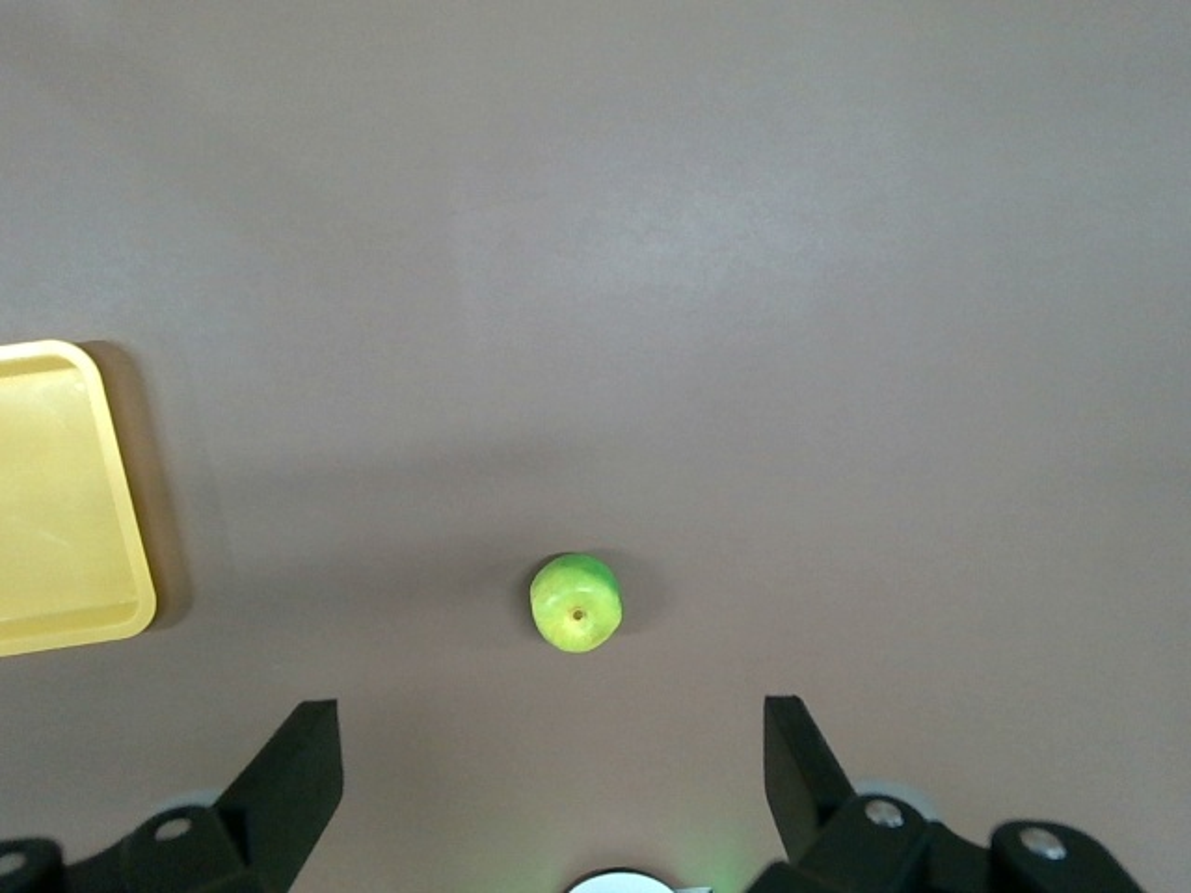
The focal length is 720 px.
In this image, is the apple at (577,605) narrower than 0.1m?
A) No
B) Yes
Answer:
B
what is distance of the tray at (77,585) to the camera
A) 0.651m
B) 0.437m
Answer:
A
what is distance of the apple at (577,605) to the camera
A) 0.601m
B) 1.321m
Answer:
A
